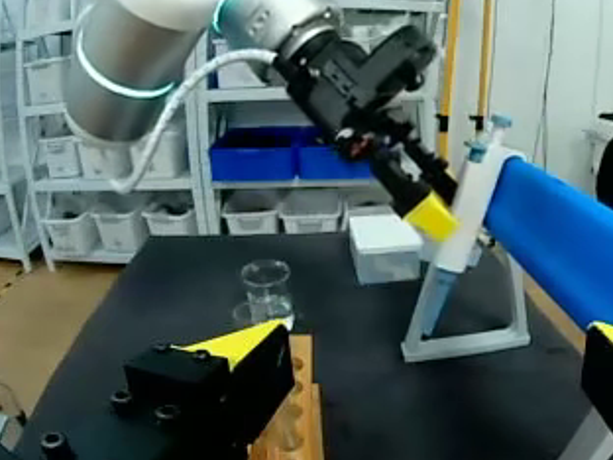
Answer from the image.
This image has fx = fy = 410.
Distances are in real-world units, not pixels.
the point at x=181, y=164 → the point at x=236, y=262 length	146 centimetres
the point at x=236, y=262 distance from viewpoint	76 centimetres
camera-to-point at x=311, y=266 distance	72 centimetres
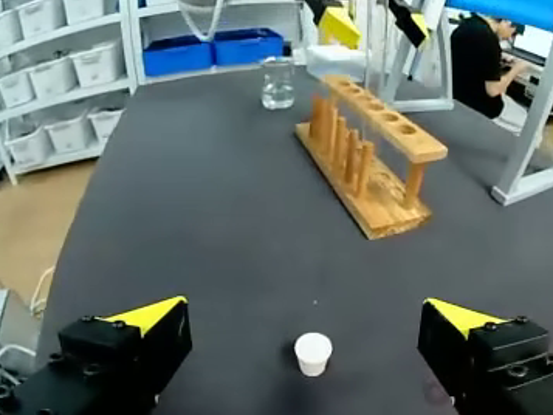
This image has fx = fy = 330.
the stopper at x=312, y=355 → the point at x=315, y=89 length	59 centimetres
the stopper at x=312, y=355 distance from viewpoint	17 centimetres
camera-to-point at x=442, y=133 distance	46 centimetres
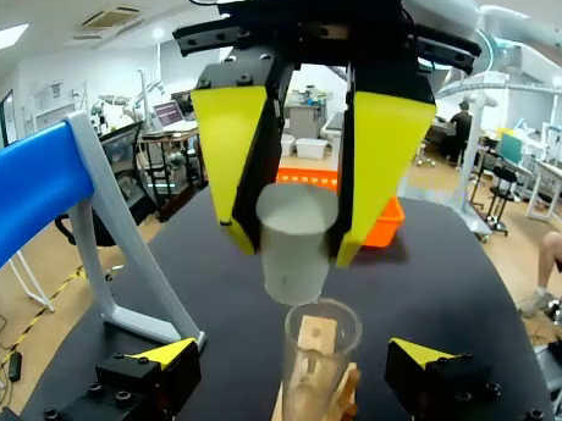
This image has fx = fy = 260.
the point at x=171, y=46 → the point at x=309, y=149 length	445 centimetres
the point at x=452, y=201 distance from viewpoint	211 centimetres
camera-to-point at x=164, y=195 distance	220 centimetres
